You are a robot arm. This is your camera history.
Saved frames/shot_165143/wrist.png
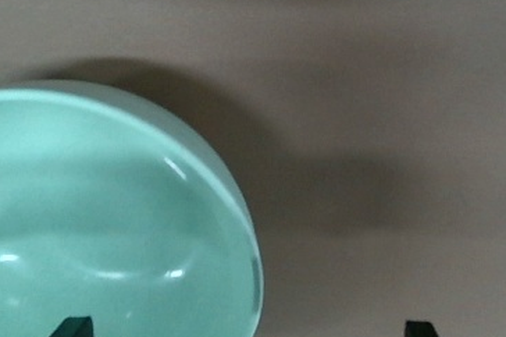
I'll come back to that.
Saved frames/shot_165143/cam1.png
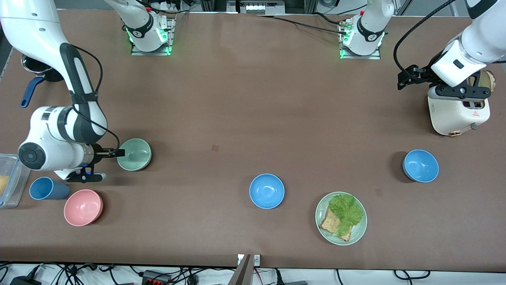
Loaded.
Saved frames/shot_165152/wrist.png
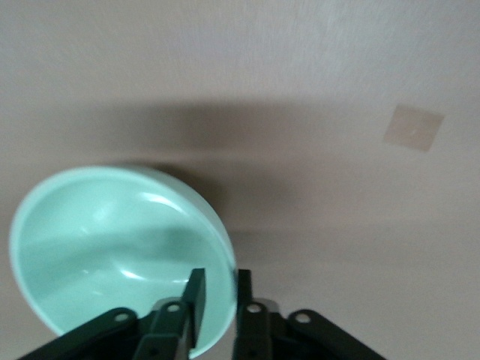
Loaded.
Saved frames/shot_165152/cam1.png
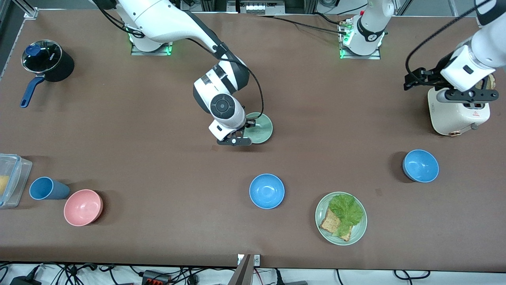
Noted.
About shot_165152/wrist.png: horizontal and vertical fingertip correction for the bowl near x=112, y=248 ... left by 8.1 cm, up by 0.6 cm
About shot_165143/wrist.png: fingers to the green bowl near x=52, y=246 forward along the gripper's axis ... 6.0 cm
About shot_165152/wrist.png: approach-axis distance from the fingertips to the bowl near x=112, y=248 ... 4.5 cm
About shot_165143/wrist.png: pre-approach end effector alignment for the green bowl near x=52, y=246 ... left by 8.7 cm, up by 0.7 cm
